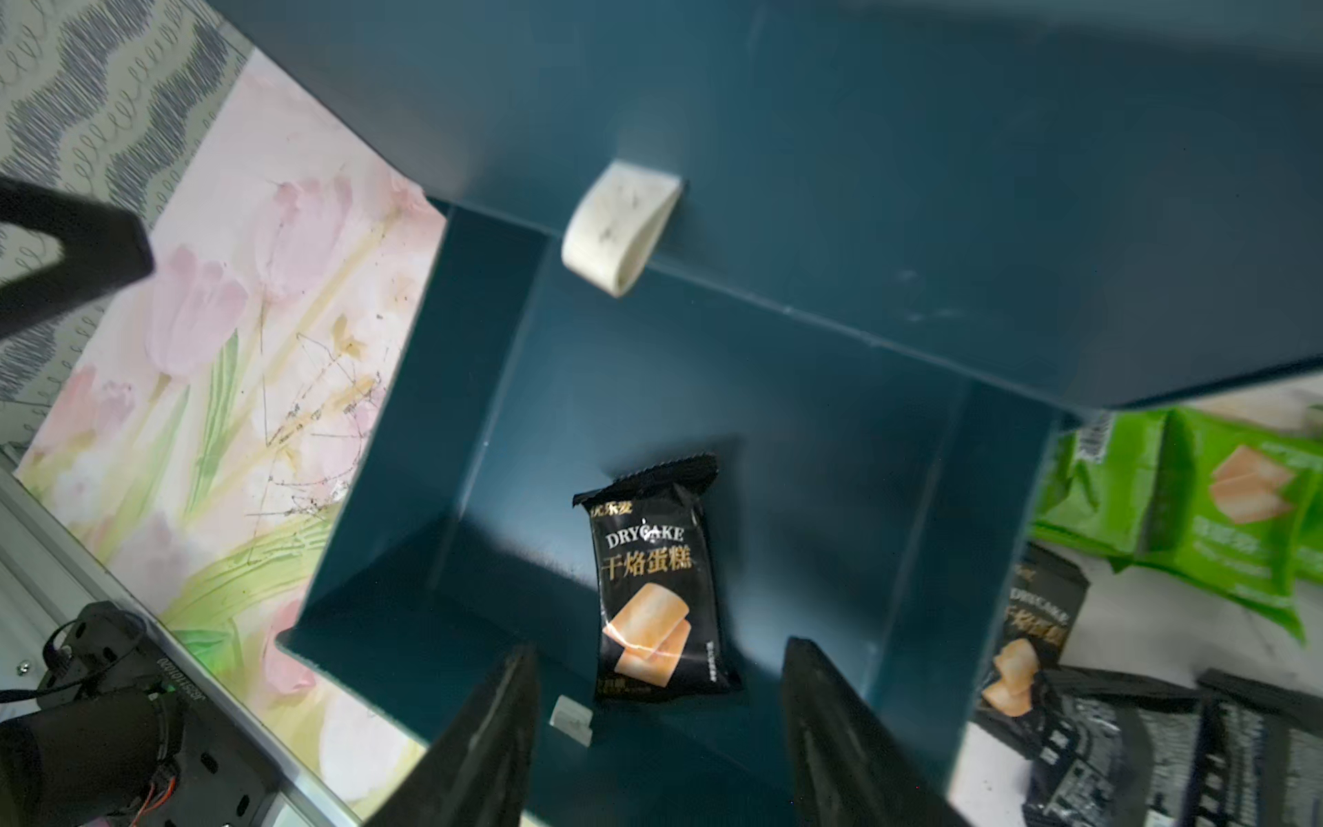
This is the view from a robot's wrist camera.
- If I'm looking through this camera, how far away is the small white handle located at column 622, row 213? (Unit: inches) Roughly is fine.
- Close to 3 inches.
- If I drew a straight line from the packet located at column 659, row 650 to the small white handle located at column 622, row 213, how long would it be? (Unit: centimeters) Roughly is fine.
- They're about 14 centimeters apart.
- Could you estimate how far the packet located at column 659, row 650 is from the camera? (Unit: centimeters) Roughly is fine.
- Looks like 16 centimeters.
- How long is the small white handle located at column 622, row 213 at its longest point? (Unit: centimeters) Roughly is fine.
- I make the small white handle located at column 622, row 213 about 2 centimeters.
